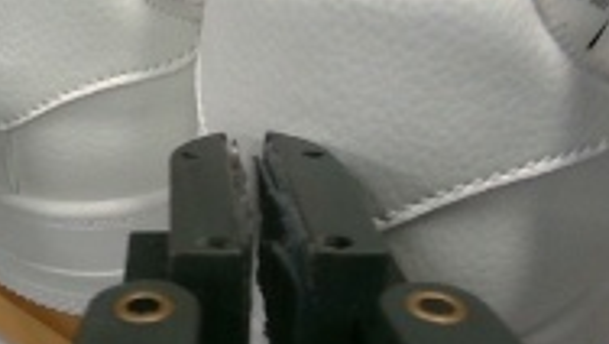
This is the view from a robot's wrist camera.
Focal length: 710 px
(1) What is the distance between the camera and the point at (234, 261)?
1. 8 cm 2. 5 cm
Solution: 1
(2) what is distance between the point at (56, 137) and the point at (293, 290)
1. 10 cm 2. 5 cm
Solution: 1
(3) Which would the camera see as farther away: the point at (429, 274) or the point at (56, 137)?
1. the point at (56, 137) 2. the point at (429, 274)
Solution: 1
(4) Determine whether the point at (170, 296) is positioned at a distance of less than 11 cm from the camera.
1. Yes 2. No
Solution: 1
